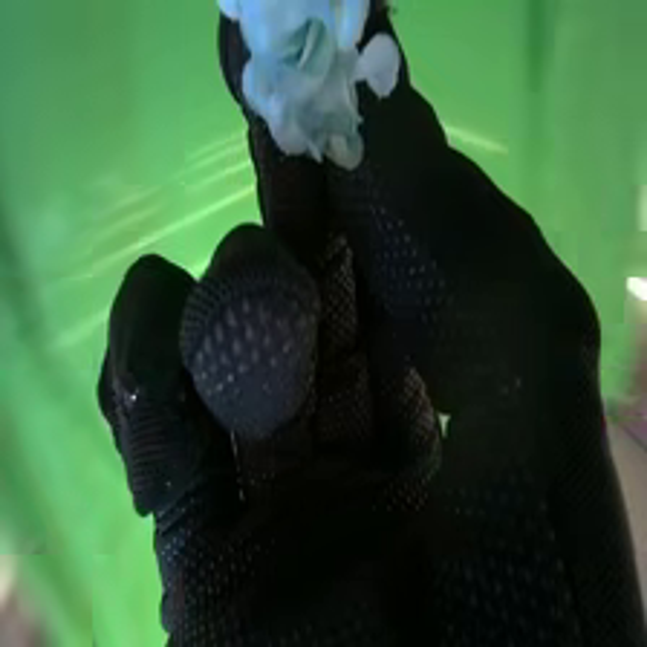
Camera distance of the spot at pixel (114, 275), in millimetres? Approximately 683 millimetres.
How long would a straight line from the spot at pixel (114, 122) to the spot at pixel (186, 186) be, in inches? Best guess: 6 inches.
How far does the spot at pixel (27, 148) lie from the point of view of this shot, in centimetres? Estimated at 62 centimetres.
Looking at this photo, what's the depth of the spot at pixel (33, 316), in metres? About 0.67 metres.
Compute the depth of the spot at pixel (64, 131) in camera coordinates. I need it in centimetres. 62 centimetres, roughly.
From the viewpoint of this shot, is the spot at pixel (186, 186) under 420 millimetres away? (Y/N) N
